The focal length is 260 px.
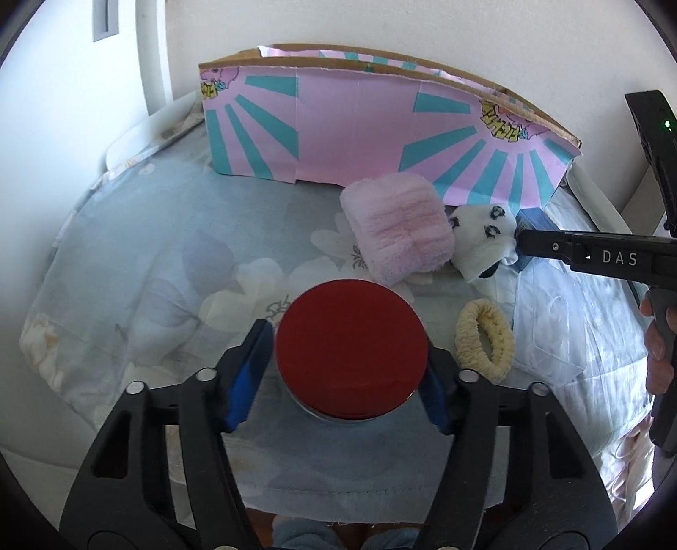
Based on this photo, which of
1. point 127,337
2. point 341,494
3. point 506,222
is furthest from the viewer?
point 506,222

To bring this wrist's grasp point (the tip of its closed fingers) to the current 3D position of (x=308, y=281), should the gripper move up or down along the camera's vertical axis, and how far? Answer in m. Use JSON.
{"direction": "up", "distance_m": 0.030}

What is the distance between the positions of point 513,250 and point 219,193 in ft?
0.796

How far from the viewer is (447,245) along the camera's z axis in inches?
6.02

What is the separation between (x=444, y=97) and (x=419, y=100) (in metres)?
0.019

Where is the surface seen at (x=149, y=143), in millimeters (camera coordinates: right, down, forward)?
(-249, -171, 241)

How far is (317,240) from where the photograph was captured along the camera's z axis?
0.590 feet

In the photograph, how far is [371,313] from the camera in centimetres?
9.8

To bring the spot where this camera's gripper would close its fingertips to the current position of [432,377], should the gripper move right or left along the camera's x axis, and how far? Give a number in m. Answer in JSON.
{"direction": "right", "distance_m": 0.033}

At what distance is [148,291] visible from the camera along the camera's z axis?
0.137 m

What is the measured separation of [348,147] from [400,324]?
0.148m

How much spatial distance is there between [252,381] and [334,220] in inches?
5.45

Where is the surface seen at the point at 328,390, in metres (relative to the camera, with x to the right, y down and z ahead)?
(-0.003, 0.039, 0.081)

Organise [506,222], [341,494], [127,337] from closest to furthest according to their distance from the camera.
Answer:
[341,494] → [127,337] → [506,222]

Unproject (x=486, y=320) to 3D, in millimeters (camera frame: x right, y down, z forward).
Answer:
(93, 29, 143)

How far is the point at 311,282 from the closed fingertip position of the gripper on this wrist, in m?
0.043

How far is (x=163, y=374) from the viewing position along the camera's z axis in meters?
0.107

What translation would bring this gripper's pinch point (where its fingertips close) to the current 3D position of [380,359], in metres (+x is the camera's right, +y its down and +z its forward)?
(0.015, -0.004, -0.043)

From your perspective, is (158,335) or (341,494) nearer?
(341,494)

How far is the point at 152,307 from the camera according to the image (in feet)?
0.428

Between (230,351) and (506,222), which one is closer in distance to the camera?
(230,351)

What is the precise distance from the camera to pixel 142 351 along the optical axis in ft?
0.366

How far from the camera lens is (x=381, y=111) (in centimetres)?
15.7

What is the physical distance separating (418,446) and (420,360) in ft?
0.181

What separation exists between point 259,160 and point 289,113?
0.054m

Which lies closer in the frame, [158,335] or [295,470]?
[295,470]

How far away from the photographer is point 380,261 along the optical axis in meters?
0.154
